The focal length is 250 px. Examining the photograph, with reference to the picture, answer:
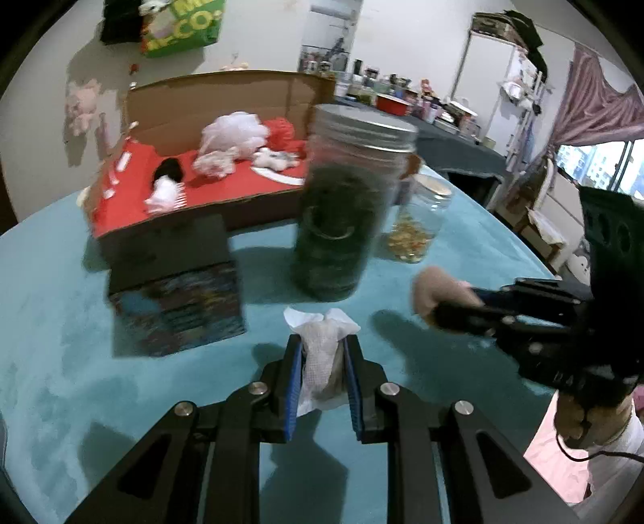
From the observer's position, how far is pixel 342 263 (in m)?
0.15

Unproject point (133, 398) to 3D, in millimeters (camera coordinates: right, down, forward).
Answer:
(-111, 70, 101)

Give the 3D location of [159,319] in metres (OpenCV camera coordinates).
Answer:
(-0.082, 0.020, 0.103)

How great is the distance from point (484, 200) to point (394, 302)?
174.2 centimetres

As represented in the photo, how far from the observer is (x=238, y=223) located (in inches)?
8.08

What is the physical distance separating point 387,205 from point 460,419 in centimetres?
11.4

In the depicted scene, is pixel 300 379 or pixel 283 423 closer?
pixel 283 423

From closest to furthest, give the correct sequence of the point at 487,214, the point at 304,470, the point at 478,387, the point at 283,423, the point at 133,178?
the point at 283,423, the point at 304,470, the point at 478,387, the point at 133,178, the point at 487,214

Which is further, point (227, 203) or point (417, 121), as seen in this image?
point (417, 121)

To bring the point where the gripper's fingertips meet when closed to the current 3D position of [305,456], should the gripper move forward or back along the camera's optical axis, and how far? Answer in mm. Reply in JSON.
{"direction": "back", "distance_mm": 26}

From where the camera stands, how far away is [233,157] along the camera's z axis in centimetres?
28.0

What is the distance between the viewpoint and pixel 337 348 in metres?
0.12

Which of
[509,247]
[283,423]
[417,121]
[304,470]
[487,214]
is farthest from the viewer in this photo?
[417,121]

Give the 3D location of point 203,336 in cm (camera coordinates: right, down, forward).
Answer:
(-7.0, 3.3, 13.1)

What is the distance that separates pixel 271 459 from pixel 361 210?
5.47 inches

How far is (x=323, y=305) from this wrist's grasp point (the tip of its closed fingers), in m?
0.05

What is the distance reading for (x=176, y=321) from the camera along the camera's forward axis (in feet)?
0.36

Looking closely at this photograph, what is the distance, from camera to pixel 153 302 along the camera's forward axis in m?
0.09

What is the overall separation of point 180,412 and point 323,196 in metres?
0.12

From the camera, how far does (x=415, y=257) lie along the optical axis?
0.22 meters

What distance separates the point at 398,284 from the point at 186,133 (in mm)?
385

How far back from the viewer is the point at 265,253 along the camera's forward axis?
0.20 m

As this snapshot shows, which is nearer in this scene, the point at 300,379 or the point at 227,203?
the point at 300,379

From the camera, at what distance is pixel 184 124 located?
0.949ft

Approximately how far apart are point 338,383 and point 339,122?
4.79 inches

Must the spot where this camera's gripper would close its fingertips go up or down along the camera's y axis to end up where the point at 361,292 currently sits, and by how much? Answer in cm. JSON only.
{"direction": "up", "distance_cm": 2.5}

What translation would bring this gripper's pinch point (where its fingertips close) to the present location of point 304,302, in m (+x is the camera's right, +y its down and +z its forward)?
(-0.013, -0.018, 0.043)
